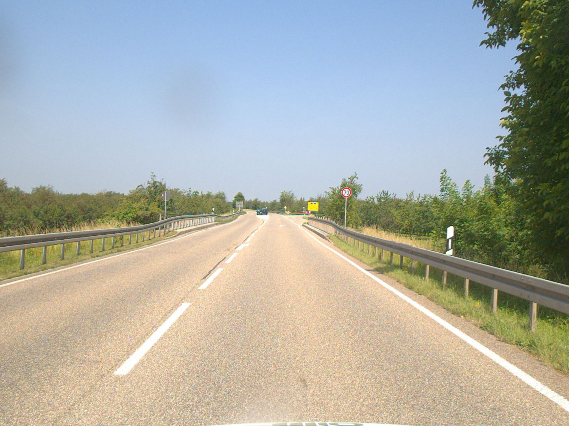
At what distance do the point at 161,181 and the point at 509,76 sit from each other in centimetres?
6525

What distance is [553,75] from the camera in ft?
36.5

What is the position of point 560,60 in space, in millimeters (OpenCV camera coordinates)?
(4892, -2583, 10150)

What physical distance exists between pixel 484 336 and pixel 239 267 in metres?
9.20

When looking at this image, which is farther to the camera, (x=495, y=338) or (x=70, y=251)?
(x=70, y=251)

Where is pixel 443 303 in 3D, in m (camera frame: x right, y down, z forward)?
(2.70, 1.47, 9.75)

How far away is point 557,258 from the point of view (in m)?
15.1

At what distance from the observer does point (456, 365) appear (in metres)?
5.97

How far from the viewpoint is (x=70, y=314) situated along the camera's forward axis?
27.5 ft

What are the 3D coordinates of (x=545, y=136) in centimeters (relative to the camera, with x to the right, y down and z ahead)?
(442, -124, 968)

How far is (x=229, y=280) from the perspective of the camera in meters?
12.7

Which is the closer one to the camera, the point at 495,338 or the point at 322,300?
the point at 495,338

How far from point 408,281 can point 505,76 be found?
536 cm

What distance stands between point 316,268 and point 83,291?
696cm

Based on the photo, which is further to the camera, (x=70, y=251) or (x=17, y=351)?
(x=70, y=251)

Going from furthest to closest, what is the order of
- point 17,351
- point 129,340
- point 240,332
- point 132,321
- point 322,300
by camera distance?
point 322,300, point 132,321, point 240,332, point 129,340, point 17,351

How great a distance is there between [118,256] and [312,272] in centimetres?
725

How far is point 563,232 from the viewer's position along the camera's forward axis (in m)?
11.1

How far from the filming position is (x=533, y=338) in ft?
22.3

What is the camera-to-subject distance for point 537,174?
1150 cm

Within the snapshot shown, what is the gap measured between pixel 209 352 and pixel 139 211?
60.5 metres

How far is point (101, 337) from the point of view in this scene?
6.91m

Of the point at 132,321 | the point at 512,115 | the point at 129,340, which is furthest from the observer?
the point at 512,115
